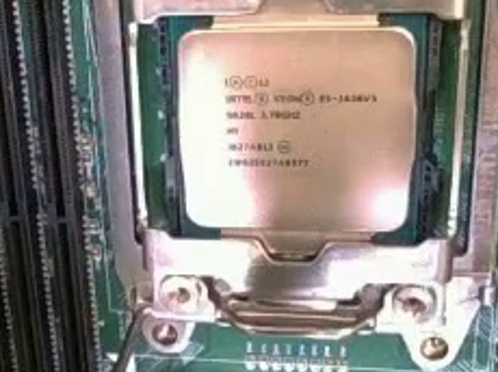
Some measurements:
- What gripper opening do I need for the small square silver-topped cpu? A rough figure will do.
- ~0.04 metres
